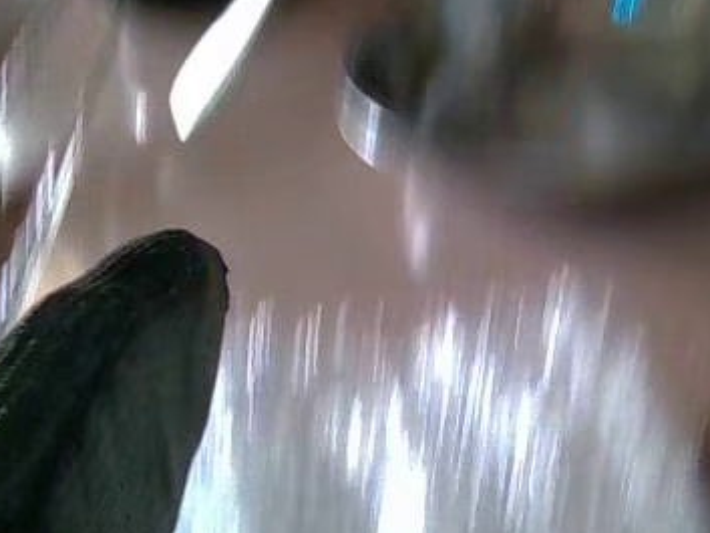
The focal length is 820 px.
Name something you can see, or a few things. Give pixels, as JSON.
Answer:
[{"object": "bowl", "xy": [618, 57]}]

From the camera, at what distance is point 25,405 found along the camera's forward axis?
0.065 m

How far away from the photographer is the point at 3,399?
6.6 cm

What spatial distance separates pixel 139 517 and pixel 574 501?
2.86 inches

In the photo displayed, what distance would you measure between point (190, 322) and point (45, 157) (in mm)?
286

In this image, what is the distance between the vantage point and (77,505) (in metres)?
0.064

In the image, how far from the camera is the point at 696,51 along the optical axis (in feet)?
0.859

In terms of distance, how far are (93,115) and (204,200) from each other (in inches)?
4.31

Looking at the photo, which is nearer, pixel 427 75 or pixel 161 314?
pixel 161 314

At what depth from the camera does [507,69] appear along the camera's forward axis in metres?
0.286

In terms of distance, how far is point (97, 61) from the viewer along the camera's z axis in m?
0.411

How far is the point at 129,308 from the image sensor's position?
77 millimetres

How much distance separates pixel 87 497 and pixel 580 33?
0.270m

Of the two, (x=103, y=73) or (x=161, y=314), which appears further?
(x=103, y=73)

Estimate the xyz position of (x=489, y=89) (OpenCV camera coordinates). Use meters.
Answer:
(0.048, -0.064, 0.280)

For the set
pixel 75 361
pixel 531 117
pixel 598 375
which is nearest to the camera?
pixel 75 361

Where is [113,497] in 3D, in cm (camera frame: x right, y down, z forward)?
(-2.0, 1.9, 6.9)

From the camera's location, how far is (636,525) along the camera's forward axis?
0.384 feet
